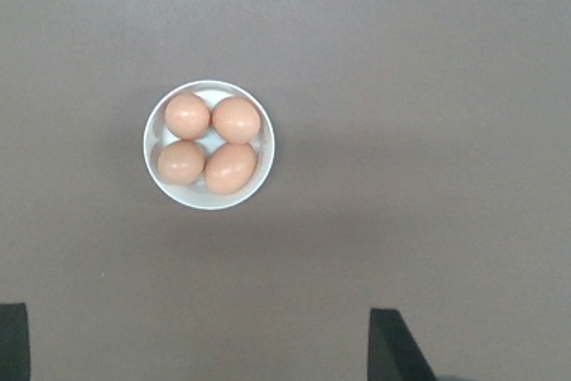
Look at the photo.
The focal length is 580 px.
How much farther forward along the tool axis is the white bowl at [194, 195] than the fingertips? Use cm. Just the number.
36.8

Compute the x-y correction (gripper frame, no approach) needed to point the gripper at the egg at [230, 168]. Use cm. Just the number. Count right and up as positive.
[0.3, -3.4]

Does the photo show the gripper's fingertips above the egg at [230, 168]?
no

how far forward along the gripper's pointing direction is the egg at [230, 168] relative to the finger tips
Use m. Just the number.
0.363

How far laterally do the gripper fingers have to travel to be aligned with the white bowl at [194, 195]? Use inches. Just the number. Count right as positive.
-1.2

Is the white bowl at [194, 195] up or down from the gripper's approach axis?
down

